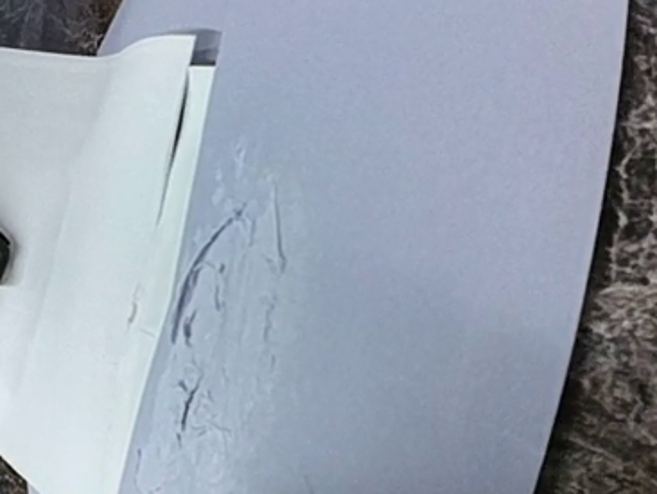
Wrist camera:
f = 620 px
depth at pixel 656,415: 9 centimetres
pixel 26,290 z distance from camera: 17 centimetres
closer one (pixel 656,315, pixel 356,124): pixel 656,315
closer to camera (pixel 388,451 vs pixel 183,90): pixel 388,451
distance camera to pixel 602,361: 9 centimetres
pixel 356,124–pixel 656,315 distance: 7 centimetres
real distance pixel 656,415 to pixel 183,90: 12 centimetres
